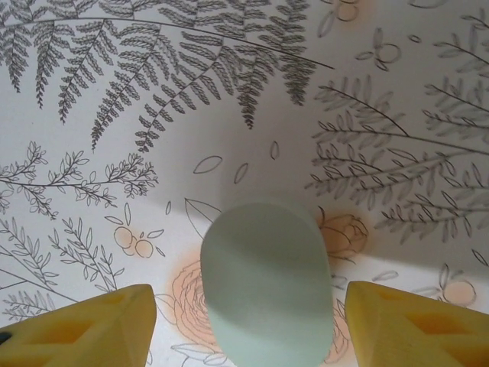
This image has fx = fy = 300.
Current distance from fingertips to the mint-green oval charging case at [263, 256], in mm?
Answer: 15 millimetres.
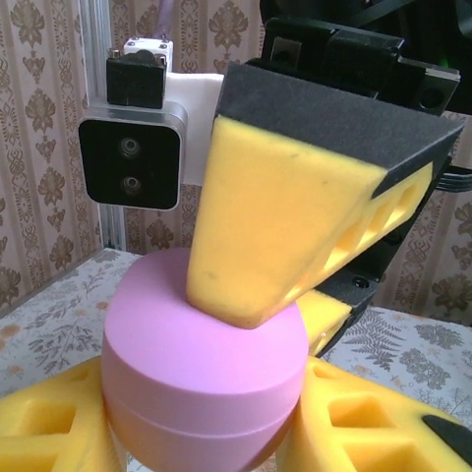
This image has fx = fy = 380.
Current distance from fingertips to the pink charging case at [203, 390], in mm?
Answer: 33 millimetres.
